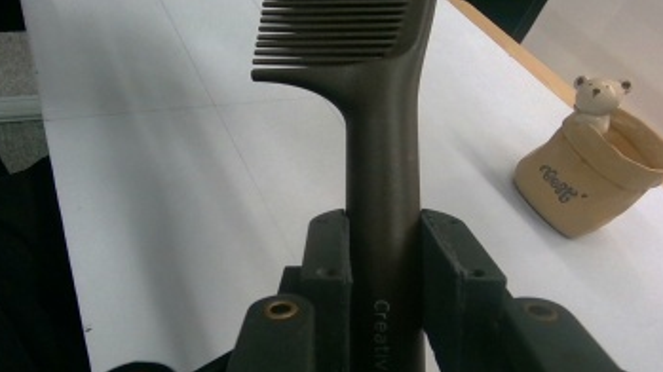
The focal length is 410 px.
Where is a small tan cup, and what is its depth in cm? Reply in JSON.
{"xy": [584, 175], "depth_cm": 28.7}
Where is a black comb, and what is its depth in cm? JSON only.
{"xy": [340, 46], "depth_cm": 9.5}
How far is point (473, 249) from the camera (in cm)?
8.1
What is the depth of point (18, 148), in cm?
101.1
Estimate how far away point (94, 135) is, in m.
0.259
